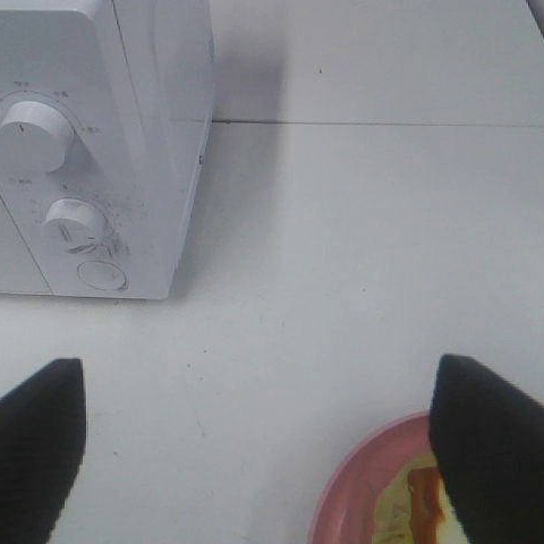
Vertical direction of the pink plate near [345, 510] from the round button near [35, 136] in the frame: down
If the pink plate near [345, 510] were picked up and set down at the round button, it would have traveled across the image to the left.
If the pink plate near [345, 510] were picked up and set down at the microwave near [52, 119], it would have traveled across the image to the left.
best vertical move in the frame to get away from the microwave near [52, 119]: down
